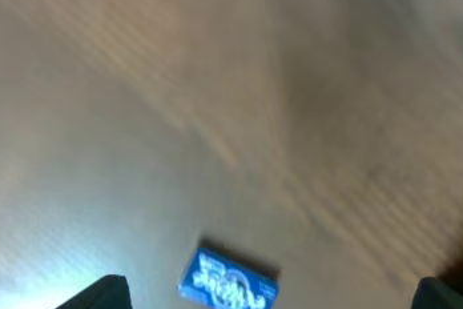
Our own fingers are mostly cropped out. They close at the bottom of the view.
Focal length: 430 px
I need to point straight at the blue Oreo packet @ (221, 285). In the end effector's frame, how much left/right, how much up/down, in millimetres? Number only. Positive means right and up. (-37, -181)
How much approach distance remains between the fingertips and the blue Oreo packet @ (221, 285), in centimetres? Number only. 19.3
